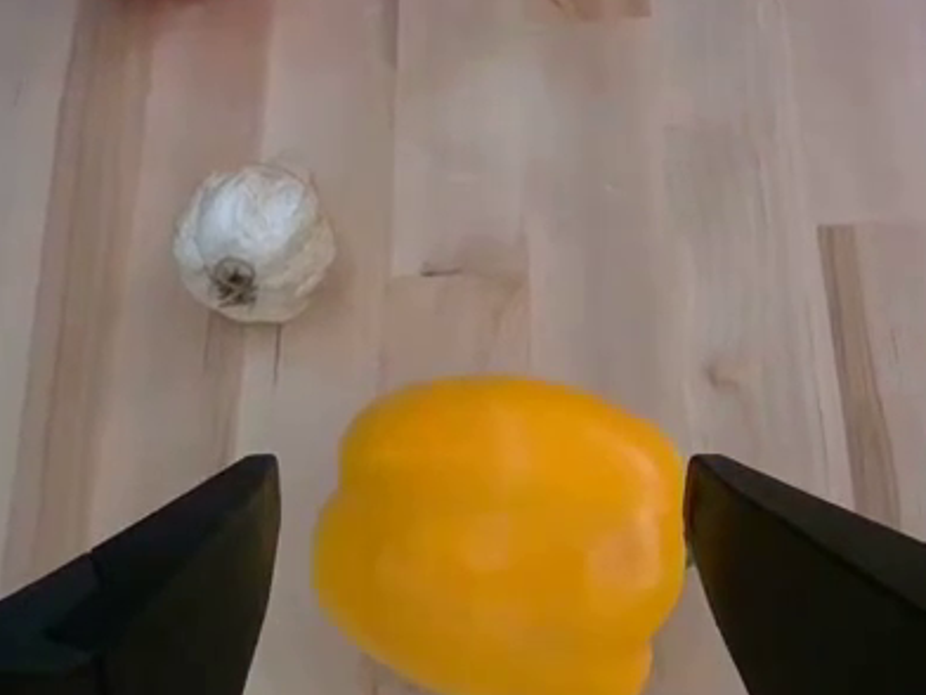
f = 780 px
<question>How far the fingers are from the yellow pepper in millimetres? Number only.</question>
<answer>45</answer>
